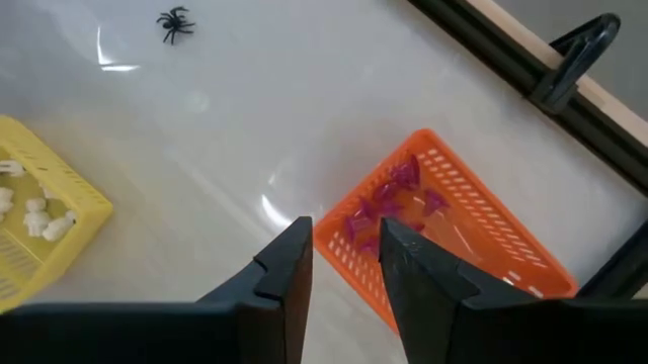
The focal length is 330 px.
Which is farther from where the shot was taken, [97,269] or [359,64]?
[97,269]

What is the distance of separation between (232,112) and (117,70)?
0.113 meters

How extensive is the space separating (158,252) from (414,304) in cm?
28.0

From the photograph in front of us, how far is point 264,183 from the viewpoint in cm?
28.7

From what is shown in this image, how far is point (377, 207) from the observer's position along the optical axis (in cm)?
27.6

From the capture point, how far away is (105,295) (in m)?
0.303

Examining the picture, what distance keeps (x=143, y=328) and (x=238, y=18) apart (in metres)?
0.299

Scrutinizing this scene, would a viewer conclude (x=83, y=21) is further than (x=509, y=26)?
Yes

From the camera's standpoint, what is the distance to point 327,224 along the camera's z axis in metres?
0.255

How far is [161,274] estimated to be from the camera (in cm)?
29.8

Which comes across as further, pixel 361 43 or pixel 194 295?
pixel 194 295

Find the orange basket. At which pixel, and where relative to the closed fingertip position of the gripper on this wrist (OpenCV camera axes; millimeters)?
(446, 217), offset (91, 12, 163)

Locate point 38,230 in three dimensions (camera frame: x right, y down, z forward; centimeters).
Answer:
(-25.4, 4.4, 29.2)

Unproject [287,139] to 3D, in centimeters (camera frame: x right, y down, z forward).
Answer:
(-3.1, -3.6, 28.4)

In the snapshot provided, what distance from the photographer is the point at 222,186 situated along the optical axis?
29.0 centimetres

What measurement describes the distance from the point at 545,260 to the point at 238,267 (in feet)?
0.778

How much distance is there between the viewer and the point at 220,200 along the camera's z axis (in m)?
0.291

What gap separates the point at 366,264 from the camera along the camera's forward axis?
0.903 feet
